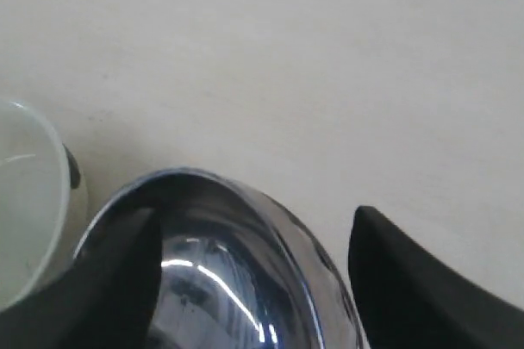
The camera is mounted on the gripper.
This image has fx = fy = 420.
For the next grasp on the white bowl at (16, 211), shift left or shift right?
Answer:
Left.
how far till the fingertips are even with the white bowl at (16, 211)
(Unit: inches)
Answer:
Approx. 5.6 inches.
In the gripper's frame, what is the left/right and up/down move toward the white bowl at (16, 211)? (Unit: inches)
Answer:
6.1 inches to the left and 3.1 inches down.
